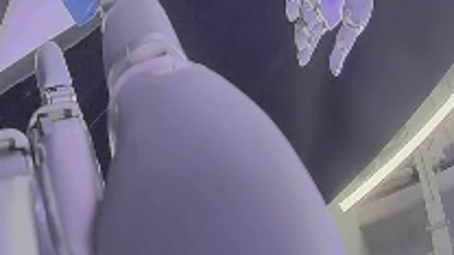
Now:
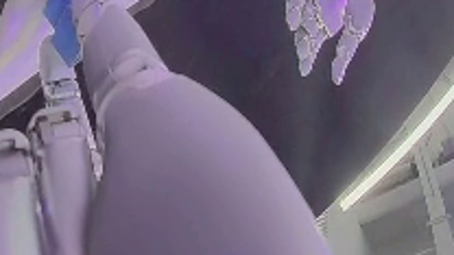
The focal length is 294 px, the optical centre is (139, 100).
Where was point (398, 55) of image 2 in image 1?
[399, 56]
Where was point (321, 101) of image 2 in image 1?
[321, 97]
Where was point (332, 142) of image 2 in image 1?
[332, 140]
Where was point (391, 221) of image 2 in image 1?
[390, 223]
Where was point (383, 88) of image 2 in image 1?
[383, 88]
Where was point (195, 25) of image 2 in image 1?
[197, 18]
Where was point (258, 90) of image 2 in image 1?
[259, 85]
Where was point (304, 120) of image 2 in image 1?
[304, 117]
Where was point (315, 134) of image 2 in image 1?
[315, 131]
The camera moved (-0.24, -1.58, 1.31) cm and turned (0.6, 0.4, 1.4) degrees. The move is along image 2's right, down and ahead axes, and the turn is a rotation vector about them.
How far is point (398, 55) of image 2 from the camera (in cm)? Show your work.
Same point in image 1: (399, 56)
Lens distortion: too large to triangulate
Depth by eye ≈ 100.0 cm
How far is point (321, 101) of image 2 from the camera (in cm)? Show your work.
Same point in image 1: (321, 97)
Lens distortion: too large to triangulate
Depth by eye ≈ 112.6 cm
